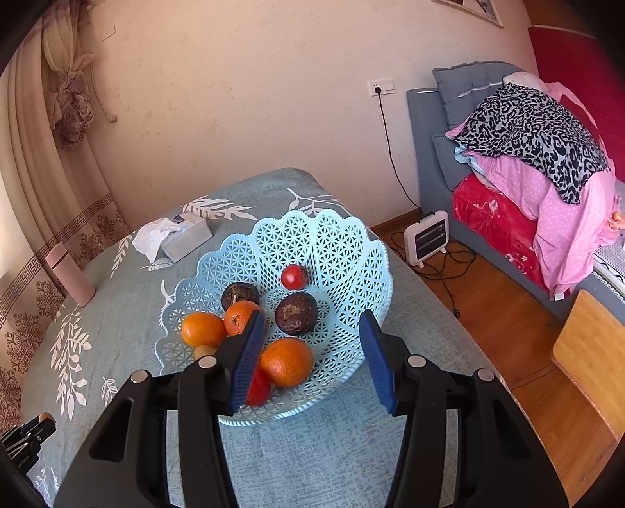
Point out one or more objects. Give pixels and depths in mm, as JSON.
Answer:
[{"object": "red tomato", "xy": [294, 276], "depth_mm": 237}, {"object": "pale blue lattice plastic basket", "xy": [348, 250], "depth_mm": 222}]

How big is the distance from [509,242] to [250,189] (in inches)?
43.84

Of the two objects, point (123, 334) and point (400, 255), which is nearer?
point (123, 334)

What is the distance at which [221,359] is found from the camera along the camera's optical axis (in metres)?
0.079

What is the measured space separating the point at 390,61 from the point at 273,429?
1552mm

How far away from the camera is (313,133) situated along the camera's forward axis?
109.8 cm

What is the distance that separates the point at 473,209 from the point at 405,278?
1.126 m

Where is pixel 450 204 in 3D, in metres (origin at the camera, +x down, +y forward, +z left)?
(-0.303, 1.204, -0.819)

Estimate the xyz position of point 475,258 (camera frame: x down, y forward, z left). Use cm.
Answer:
(1.0, 112.7, -94.2)

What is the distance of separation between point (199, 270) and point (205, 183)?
968mm

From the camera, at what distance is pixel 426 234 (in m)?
1.162

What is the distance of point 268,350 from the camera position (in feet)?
0.536

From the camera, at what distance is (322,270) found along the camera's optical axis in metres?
0.244

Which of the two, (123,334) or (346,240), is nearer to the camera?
(346,240)

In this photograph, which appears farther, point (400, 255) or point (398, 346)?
point (400, 255)

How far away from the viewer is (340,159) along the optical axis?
1.212 m

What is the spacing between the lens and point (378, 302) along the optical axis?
157 mm

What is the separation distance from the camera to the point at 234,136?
994 millimetres
